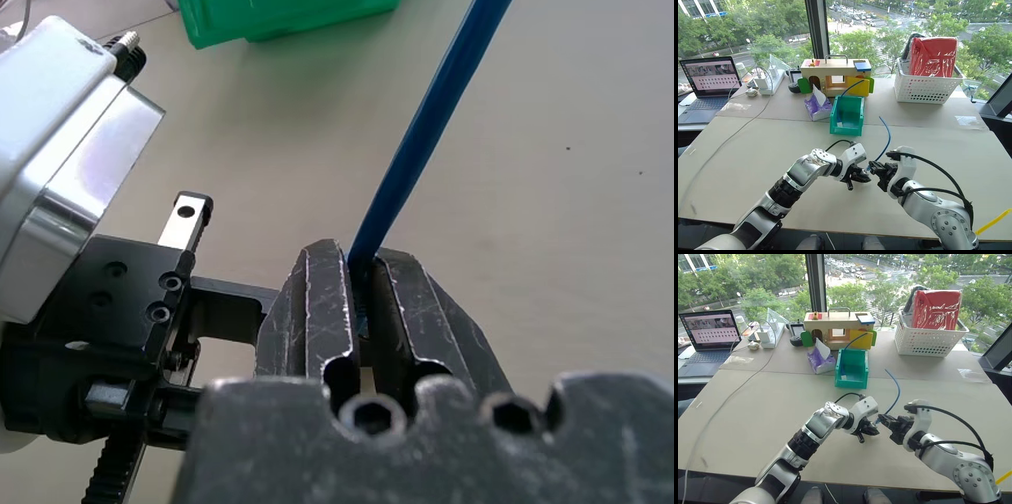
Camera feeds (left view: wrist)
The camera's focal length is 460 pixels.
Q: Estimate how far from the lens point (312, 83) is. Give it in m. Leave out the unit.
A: 0.231
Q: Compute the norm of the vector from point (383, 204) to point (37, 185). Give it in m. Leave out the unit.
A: 0.057
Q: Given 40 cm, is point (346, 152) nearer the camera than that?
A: Yes
